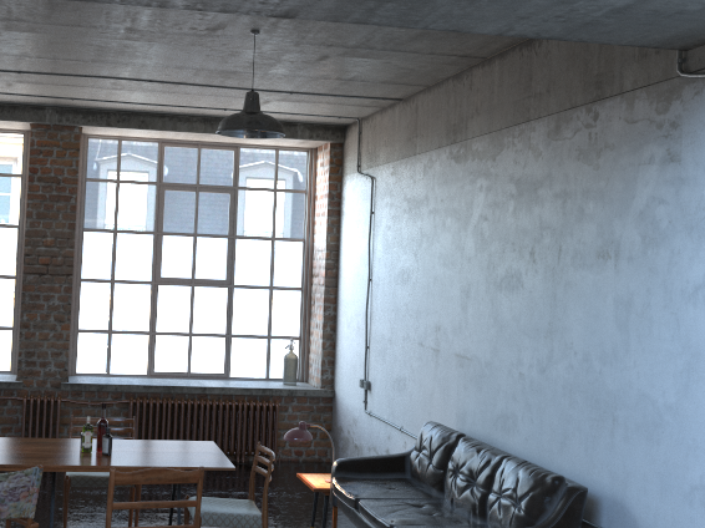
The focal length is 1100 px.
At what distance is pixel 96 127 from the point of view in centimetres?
1222

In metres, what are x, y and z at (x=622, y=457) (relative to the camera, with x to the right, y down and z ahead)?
(1.51, 1.09, 6.50)

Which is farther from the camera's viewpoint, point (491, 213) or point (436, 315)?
point (436, 315)

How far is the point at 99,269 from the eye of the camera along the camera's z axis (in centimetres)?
1300

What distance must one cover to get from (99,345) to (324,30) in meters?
6.48

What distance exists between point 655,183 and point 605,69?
95 centimetres

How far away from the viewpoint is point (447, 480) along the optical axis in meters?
7.99

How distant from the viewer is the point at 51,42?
847cm

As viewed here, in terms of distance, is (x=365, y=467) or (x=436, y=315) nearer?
(x=365, y=467)

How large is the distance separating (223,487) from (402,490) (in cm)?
322

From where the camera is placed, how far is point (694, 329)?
5.83m

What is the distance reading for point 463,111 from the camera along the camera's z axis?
912cm

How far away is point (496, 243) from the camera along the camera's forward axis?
27.5 ft

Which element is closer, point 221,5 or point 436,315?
point 221,5

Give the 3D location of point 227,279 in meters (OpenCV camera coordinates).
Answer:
(-1.52, 0.19, 13.38)

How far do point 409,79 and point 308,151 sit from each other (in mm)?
4096

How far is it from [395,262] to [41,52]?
3.93m

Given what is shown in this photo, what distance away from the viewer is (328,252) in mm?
12926

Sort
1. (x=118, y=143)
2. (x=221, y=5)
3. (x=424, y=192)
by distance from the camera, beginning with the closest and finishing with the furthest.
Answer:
1. (x=221, y=5)
2. (x=424, y=192)
3. (x=118, y=143)

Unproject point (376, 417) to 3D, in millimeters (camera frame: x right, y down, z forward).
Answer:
(230, 1518, 11129)

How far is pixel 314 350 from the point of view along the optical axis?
13280 millimetres

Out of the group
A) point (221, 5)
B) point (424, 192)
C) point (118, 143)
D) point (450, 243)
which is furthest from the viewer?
point (118, 143)

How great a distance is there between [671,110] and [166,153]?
26.8 feet
